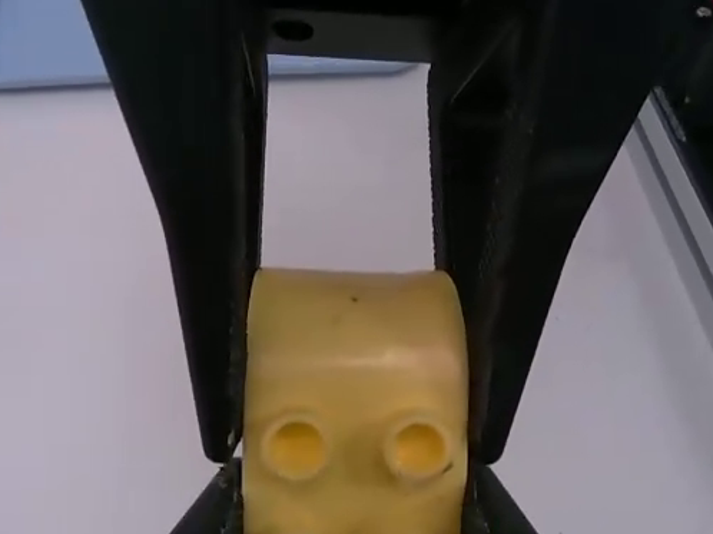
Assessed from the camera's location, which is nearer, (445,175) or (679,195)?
(445,175)

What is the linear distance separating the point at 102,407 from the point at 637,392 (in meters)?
0.30

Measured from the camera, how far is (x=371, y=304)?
0.268 feet

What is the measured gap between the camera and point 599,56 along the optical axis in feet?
0.20

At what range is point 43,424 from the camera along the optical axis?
0.979 ft

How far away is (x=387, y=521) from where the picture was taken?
0.07 m

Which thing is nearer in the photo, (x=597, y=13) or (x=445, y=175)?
(x=597, y=13)

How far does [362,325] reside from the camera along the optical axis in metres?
0.08

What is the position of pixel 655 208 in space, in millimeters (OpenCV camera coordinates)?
(206, -40, 395)

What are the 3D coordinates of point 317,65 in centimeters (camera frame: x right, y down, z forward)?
(-3.2, -16.3, 45.6)

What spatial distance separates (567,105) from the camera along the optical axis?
0.06 m

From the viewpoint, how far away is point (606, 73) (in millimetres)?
63

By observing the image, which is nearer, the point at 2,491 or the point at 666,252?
the point at 2,491

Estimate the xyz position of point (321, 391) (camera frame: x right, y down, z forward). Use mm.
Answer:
(-5, 17, 75)

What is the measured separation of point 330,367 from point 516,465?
25.7cm

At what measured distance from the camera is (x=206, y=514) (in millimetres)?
70

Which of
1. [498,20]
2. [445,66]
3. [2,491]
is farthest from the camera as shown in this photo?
[2,491]

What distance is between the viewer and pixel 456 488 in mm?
78

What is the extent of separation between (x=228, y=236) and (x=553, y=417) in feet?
0.95

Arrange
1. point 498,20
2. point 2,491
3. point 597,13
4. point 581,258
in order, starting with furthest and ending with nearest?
point 581,258
point 2,491
point 498,20
point 597,13

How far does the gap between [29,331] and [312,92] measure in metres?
0.27

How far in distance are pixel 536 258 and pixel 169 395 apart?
281 mm

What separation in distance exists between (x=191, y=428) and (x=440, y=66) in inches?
9.91
